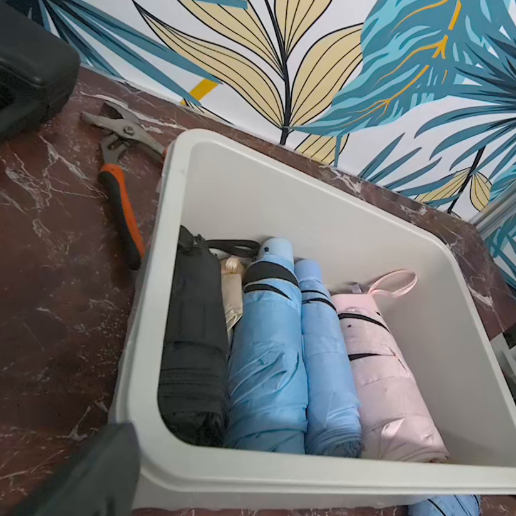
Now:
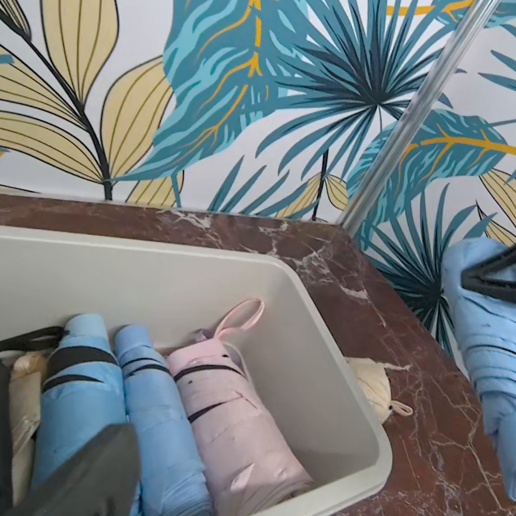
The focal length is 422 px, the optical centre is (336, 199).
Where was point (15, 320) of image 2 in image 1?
[227, 226]
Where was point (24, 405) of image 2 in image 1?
[229, 297]
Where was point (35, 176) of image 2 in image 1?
[235, 109]
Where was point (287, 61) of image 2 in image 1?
[473, 49]
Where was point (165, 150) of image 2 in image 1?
[339, 111]
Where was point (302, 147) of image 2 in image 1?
[460, 138]
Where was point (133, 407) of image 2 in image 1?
[307, 330]
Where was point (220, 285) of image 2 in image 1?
[385, 249]
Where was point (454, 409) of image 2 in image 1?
out of view
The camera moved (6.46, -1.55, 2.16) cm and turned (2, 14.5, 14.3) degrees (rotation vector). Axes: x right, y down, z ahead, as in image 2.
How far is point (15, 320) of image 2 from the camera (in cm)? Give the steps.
In image 1: (227, 226)
Lens distortion: small, but non-square pixels can throw off triangulation
Estimated depth ≈ 30.7 cm
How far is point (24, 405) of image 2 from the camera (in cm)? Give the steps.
In image 1: (229, 297)
Lens distortion: small, but non-square pixels can throw off triangulation
Estimated depth ≈ 27.8 cm
